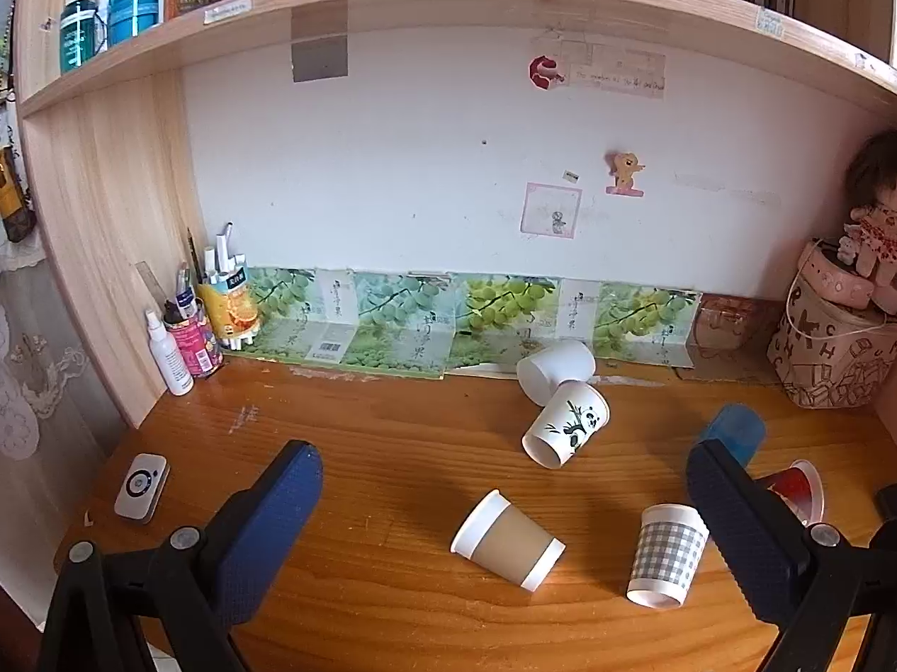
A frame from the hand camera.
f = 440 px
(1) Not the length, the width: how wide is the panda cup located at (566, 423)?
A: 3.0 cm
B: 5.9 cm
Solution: B
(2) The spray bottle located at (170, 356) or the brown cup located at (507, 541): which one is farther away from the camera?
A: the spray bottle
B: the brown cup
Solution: A
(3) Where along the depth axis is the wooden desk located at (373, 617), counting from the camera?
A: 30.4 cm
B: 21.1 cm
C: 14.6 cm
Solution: A
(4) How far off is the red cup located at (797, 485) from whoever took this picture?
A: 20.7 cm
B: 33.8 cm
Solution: B
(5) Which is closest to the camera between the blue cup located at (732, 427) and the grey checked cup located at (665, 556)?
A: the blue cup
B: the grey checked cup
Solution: B
